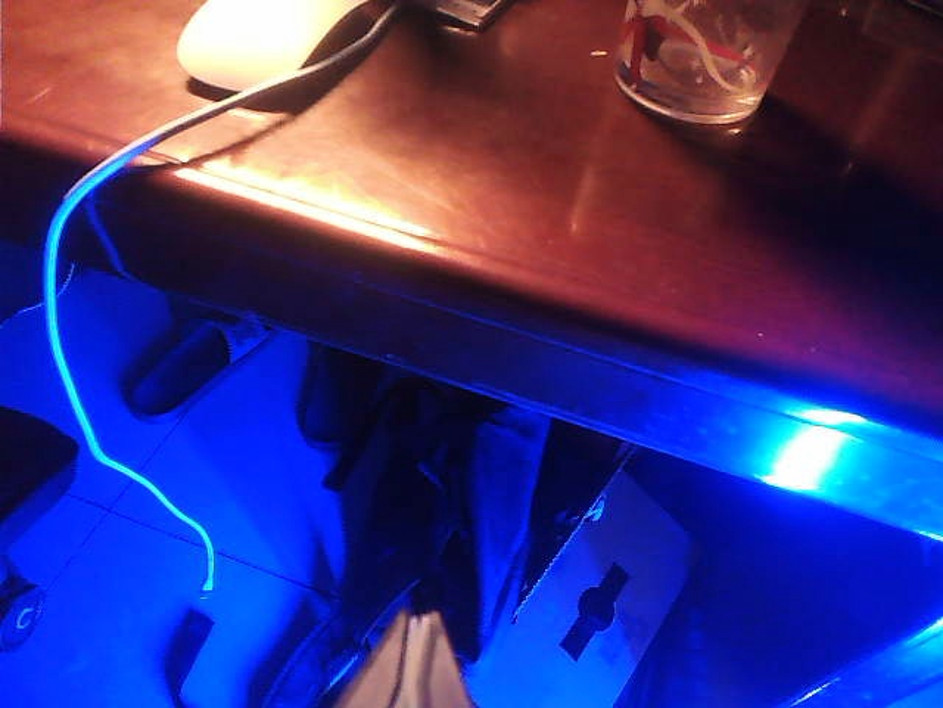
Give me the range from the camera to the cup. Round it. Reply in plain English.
Seen from the camera, the cup lies at a depth of 29 centimeters.
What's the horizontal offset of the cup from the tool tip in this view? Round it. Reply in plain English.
The lateral shift required before the jaws line up with the cup is 10 centimeters right.
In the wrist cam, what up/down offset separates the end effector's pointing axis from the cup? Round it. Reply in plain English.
Relative to where the jaws point in the wrist view, the cup is 5 centimeters up.
